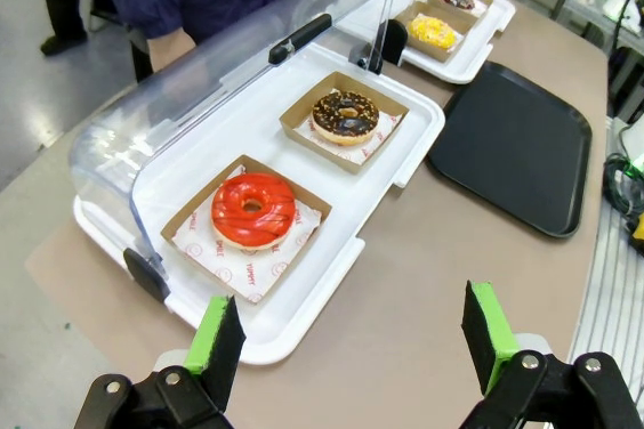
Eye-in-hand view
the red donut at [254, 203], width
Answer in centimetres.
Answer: Approximately 9.3 cm
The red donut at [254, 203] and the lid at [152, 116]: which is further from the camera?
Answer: The red donut
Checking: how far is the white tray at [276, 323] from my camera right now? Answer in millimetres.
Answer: Approximately 405 mm
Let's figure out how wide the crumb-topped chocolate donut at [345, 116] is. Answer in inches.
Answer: Approximately 3.6 in
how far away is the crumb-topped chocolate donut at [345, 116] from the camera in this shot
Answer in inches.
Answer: Approximately 22.1 in
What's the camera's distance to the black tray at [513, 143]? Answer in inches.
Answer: Approximately 24.7 in
